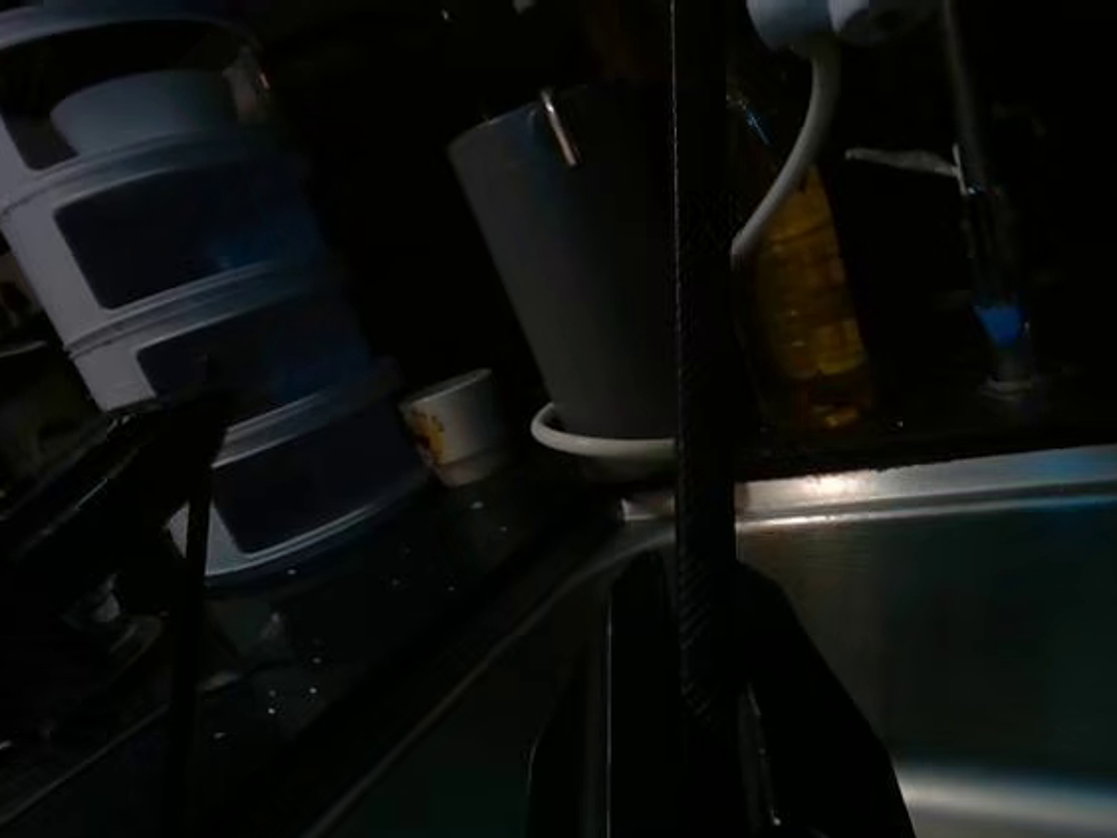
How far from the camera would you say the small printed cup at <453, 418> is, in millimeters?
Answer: 656 mm from the camera.
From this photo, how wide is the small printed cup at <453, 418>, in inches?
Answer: About 2.9 in, judging by the image.
